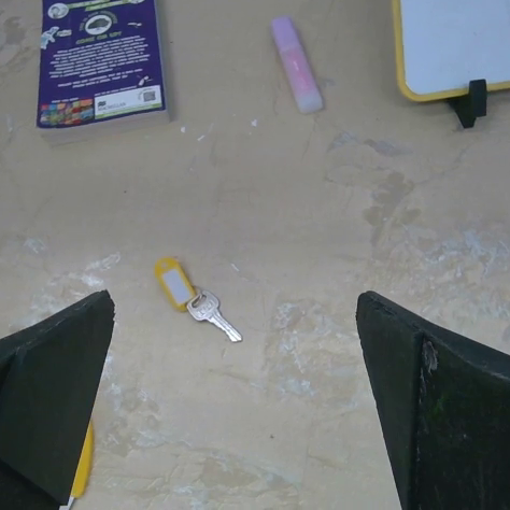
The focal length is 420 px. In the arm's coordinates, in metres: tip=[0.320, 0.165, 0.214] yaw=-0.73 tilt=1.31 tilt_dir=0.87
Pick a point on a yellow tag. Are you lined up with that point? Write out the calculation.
Yellow tag: at (173, 281)
Where the gripper would land if it went straight down: (262, 378)
Gap right in the picture ≈ -0.072 m
Gap up in the picture ≈ 0.080 m
Picture right, in the arm's axes = (cos(yaw), sin(yaw)) = (cos(-0.73), sin(-0.73)) = (0.745, -0.667)
Picture up, in the arm's axes = (-sin(yaw), cos(yaw)) = (0.667, 0.745)
Move = gap right × picture right + gap up × picture up = -0.072 × (0.745, -0.667) + 0.080 × (0.667, 0.745) = (0.000, 0.108) m
Target = tip + move = (0.320, 0.165) + (0.000, 0.108) = (0.320, 0.273) m
Length of the move = √(0.000² + 0.108²) = 0.108 m
Lined up (within 0.02 m)? 0.108 ≥ 0.02, so no
